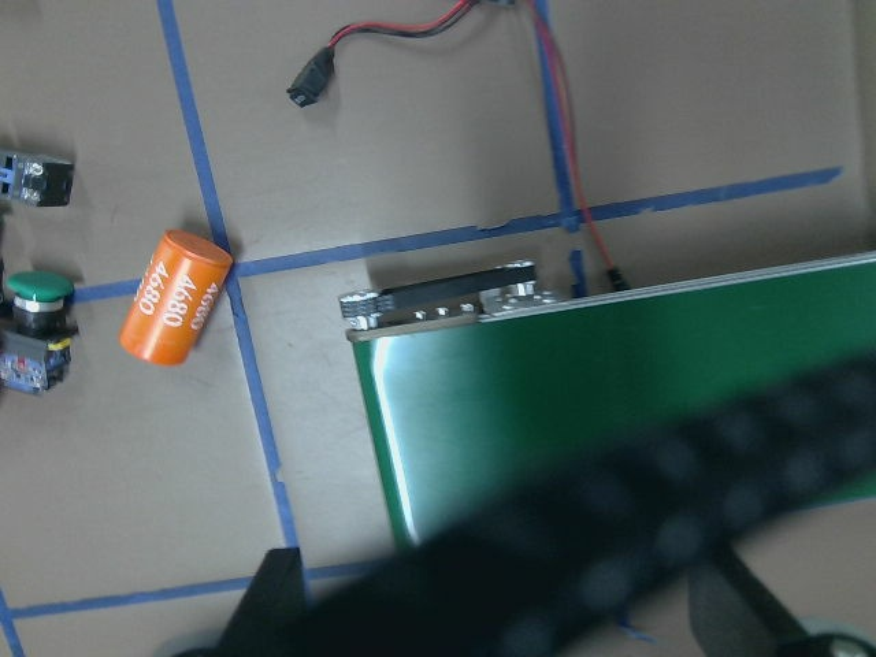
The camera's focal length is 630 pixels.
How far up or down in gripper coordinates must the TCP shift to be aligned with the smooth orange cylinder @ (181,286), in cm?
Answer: up 5.7 cm
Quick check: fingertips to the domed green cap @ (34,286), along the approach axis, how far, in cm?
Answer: 27.0 cm
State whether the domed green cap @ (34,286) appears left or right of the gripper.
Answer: left
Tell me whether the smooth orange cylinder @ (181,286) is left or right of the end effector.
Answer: left
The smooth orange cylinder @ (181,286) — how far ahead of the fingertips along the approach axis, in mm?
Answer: 255 mm
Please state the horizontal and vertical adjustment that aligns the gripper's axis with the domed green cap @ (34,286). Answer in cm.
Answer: left 28.7 cm; up 5.7 cm
